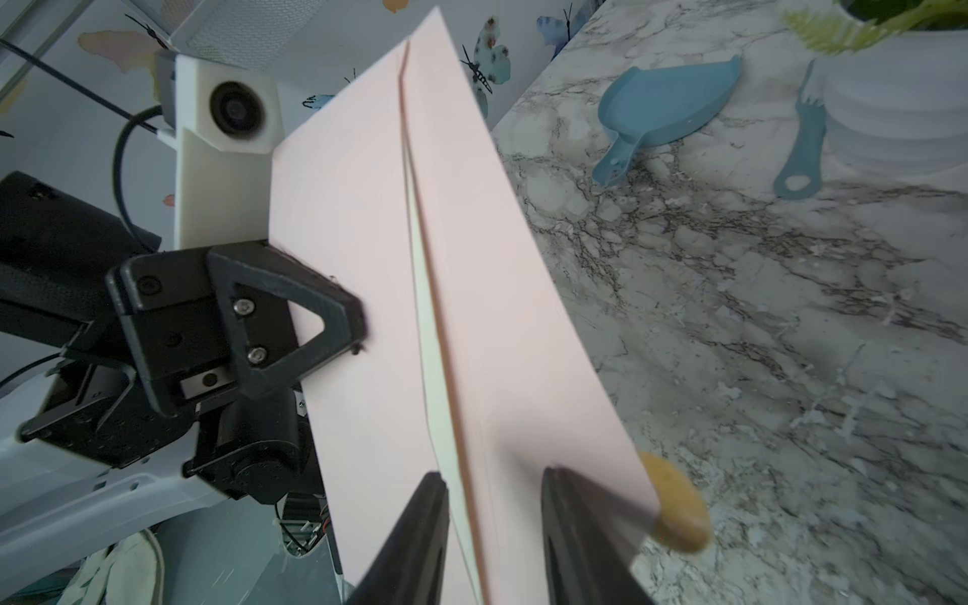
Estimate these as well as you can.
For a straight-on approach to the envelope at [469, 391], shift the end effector 0.6 centimeters left and 1.8 centimeters up.
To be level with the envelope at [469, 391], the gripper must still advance 1.8 centimeters.
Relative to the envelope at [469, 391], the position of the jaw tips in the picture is lower.
